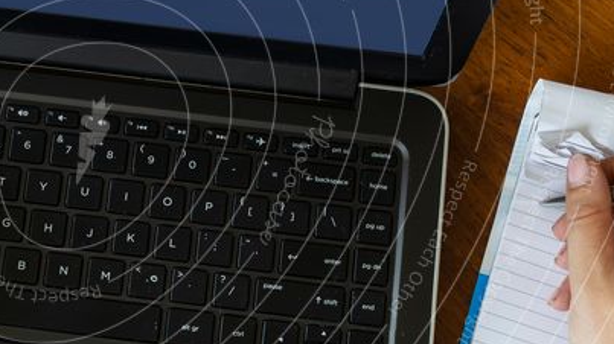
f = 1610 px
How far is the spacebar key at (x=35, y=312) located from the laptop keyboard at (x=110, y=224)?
about 5.1 cm
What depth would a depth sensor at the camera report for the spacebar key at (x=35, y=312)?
about 70.6 cm
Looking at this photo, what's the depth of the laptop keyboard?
about 70.8 cm
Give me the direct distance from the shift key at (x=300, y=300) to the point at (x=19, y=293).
about 12.4 cm
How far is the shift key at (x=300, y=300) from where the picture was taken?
about 70.4 cm
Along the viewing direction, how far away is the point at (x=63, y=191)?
about 71.0 cm
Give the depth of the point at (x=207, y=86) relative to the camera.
about 71.9 cm
